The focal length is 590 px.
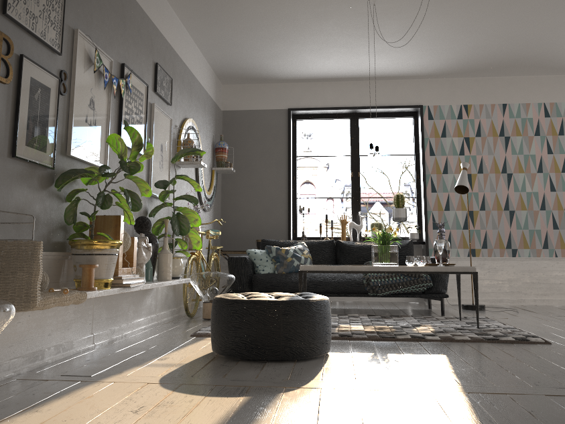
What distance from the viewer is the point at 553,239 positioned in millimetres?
7740

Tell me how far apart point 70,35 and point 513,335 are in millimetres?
3627

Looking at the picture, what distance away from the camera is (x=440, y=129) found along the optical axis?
797cm

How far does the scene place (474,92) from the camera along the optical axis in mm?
7963

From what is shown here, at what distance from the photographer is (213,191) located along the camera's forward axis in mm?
7519

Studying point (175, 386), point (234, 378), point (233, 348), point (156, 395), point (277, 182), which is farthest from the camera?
point (277, 182)

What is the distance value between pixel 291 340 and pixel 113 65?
7.62 ft

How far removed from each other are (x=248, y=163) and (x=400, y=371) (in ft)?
17.6

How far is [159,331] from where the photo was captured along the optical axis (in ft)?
15.4

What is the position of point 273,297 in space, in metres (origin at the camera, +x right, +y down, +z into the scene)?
(-0.05, 0.51, 3.59)

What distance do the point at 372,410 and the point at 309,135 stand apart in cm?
3760

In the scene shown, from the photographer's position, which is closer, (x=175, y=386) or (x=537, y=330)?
(x=175, y=386)

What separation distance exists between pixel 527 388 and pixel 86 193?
2703mm

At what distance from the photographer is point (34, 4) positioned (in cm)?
300

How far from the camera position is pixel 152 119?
16.6 feet

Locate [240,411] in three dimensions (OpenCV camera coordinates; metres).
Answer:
(-0.16, 0.74, 2.30)

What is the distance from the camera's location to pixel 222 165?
765 centimetres

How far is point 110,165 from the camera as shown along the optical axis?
4165mm

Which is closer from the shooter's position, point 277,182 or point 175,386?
point 175,386

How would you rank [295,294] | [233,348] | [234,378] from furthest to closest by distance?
1. [295,294]
2. [233,348]
3. [234,378]

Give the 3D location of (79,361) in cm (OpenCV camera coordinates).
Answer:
(-113, 82, 335)

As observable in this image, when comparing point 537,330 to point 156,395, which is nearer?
point 156,395

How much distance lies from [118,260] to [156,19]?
255cm
